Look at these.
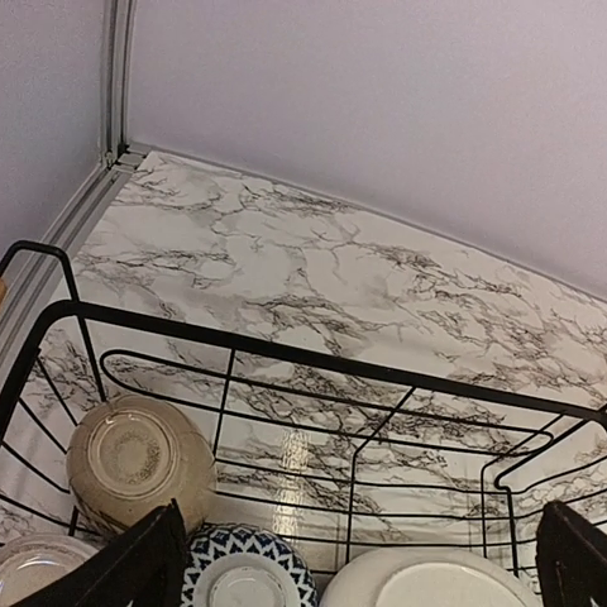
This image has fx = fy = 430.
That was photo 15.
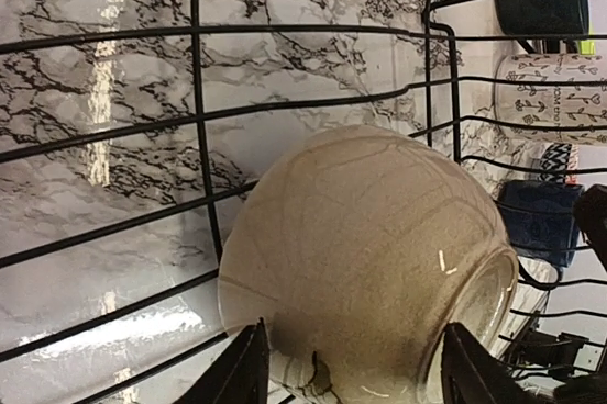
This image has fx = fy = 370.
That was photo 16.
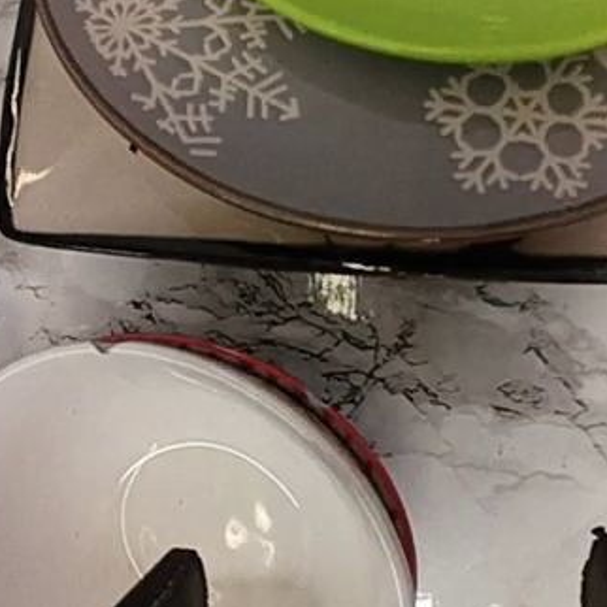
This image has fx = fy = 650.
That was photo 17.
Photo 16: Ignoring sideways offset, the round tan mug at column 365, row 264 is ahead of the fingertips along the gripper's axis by 0.8 centimeters.
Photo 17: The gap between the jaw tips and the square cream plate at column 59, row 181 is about 12.9 centimeters.
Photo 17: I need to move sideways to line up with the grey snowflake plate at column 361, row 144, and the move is 0.5 centimeters to the left.
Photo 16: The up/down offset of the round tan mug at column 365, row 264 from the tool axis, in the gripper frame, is 2.3 centimeters up.
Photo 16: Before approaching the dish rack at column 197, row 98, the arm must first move 5.7 centimeters to the left and 5.2 centimeters up.
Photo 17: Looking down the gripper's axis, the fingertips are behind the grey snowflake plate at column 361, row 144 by 7.3 centimeters.
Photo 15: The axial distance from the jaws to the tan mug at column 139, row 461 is 10.9 centimeters.
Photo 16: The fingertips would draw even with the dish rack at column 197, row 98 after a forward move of 6.0 centimeters.
